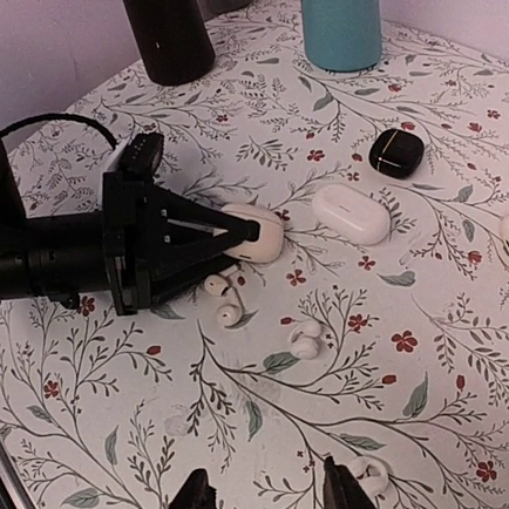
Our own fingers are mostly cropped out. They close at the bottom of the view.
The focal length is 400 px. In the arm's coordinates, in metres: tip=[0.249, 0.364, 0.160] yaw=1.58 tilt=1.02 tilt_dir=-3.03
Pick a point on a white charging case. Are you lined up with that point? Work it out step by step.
White charging case: at (344, 210)
Where the gripper would land if it went straight down: (310, 497)
Gap right in the picture ≈ 0.043 m
Gap up in the picture ≈ 0.198 m
Picture right, in the arm's axes = (cos(yaw), sin(yaw)) = (cos(1.58), sin(1.58)) = (-0.009, 1.000)
Picture up, in the arm's axes = (-sin(yaw), cos(yaw)) = (-1.000, -0.009)
Move = gap right · picture right + gap up · picture up = 0.043 · (-0.009, 1.000) + 0.198 · (-1.000, -0.009) = (-0.198, 0.041) m
New position = tip + move = (0.249, 0.364) + (-0.198, 0.041) = (0.051, 0.405) m
Distance to move = √((-0.198)² + 0.041²) = 0.202 m
Lined up (within 0.02 m)? 0.202 ≥ 0.02, so no
